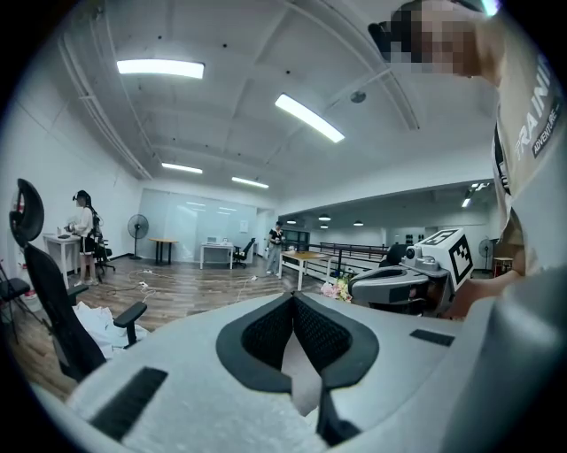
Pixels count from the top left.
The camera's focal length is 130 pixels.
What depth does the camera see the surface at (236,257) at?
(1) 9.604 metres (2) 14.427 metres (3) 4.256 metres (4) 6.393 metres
(3)

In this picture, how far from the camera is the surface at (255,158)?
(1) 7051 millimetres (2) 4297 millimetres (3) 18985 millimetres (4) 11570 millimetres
(2)

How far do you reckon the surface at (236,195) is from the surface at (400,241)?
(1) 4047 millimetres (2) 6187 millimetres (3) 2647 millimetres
(2)

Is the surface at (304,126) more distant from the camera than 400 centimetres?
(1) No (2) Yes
(1)

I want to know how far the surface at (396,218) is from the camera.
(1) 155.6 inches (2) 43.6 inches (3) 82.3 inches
(1)

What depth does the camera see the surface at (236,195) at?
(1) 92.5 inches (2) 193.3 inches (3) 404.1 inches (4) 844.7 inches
(2)

